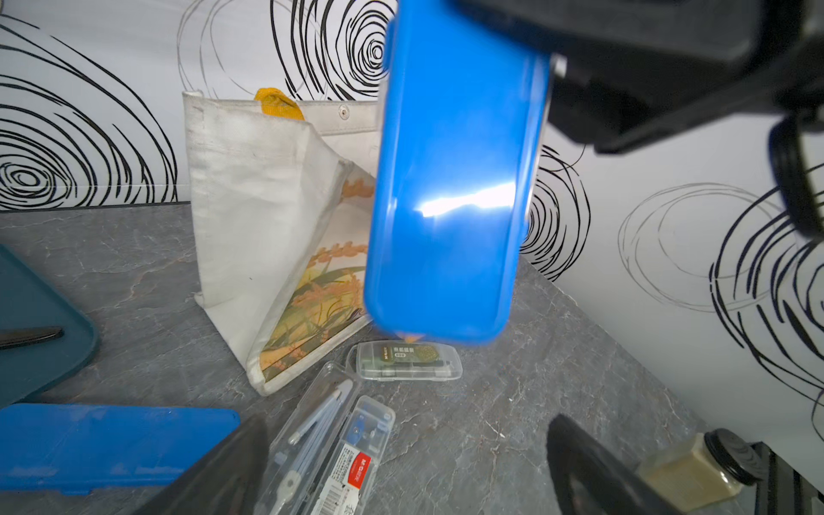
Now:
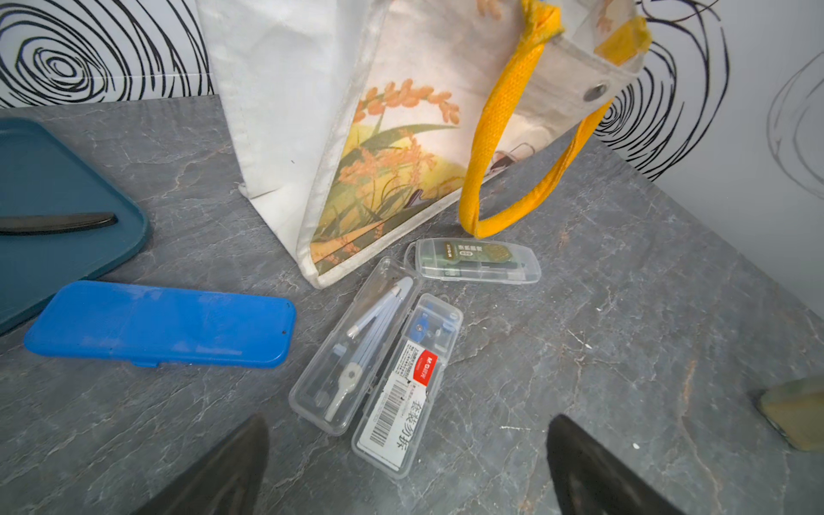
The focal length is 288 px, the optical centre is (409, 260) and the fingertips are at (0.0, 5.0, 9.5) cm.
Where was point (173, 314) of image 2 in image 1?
[113, 435]
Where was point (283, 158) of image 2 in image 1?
[242, 276]
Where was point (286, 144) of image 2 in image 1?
[246, 266]
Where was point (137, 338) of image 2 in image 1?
[72, 464]
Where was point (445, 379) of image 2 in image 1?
[378, 480]
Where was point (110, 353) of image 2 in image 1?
[40, 483]
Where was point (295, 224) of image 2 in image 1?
[247, 336]
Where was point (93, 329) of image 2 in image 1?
[23, 457]
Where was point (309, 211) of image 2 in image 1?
[263, 329]
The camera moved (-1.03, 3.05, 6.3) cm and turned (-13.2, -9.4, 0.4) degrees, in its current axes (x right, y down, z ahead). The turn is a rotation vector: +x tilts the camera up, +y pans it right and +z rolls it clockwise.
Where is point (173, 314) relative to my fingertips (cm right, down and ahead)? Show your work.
Same point in image 1: (113, 435)
Lens distortion: small
Without the rotation = (113, 435) rotated by (13.2, 9.4, -0.4) degrees = (218, 340)
Shift in x = 218 - 173 = 45 px
Pixels from centre = 218 - 409 = -191 px
Depth = (focal length · move right - pixels from centre · move ahead) / shift = (288 · (-1.03) - (-191) · 6.3) / 45 = (-296.64 - (-1203.3)) / 45 = 906.66 / 45 = 20.1 cm
Right of the camera ≈ -16.5 cm
Down from the camera ≈ 3.5 cm
From the fingertips = (right, down, depth) - fingertips = (-16.5, 3.5, 20.1) - (0.0, 5.0, 9.5) = (-16.5, -1.5, 10.6) cm
If I closed now, would that point be between the fingertips? no
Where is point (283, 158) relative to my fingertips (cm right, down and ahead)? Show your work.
Same point in image 1: (242, 276)
Lens distortion: small, but non-square pixels can throw off triangulation
Depth ≈ 25.8 cm
Right of the camera ≈ -11.3 cm
Down from the camera ≈ -8.5 cm
From the fingertips = (right, down, depth) - fingertips = (-11.3, -8.5, 25.8) - (0.0, 5.0, 9.5) = (-11.3, -13.5, 16.3) cm
If I closed now, would that point be between the fingertips? no
